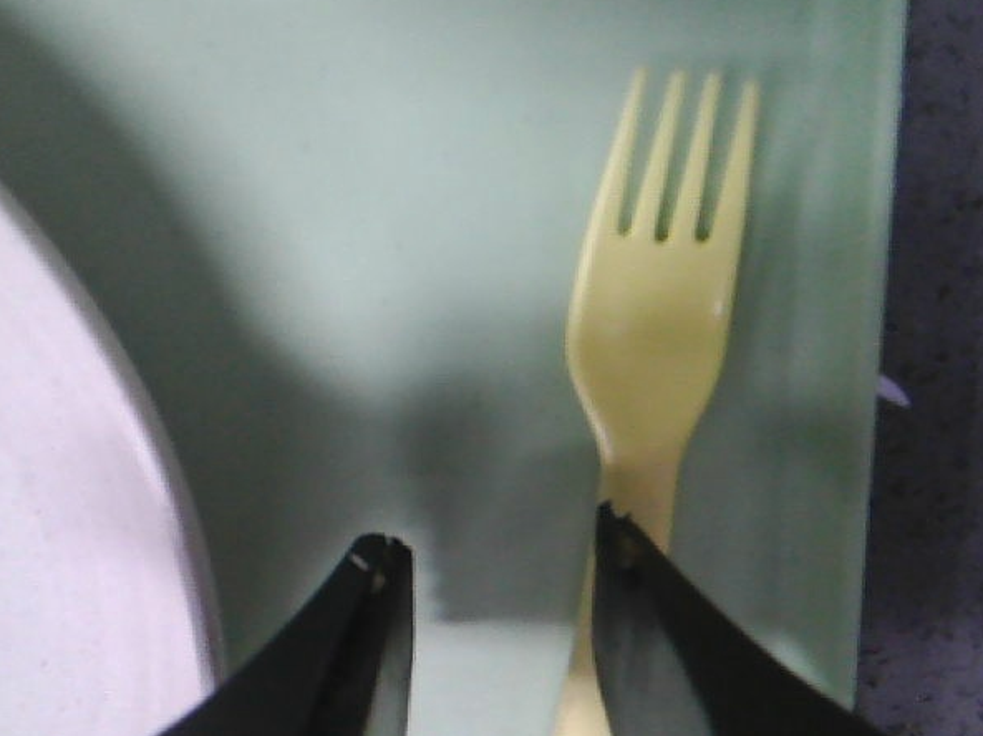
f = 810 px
Query: In this image, how far are the gripper's fingertips from the plate at x=85, y=605? Roughly is fine.
Result: 78 millimeters
Query: Distance between end-effector fingertips and the fork? Roughly is fine.
Result: 47 millimeters
